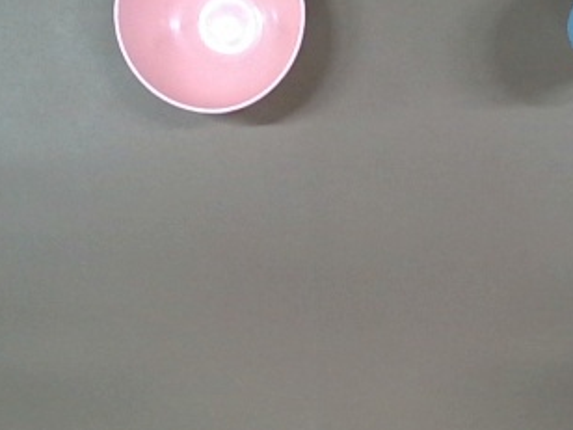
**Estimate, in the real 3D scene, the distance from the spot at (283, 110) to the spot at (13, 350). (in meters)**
~0.301m

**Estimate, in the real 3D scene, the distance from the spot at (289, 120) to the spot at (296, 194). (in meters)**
~0.058m

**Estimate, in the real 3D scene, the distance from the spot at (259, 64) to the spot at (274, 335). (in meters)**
~0.212m

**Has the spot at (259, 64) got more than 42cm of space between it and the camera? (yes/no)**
yes

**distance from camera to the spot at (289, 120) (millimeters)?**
~558mm

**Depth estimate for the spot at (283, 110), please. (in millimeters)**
~558mm

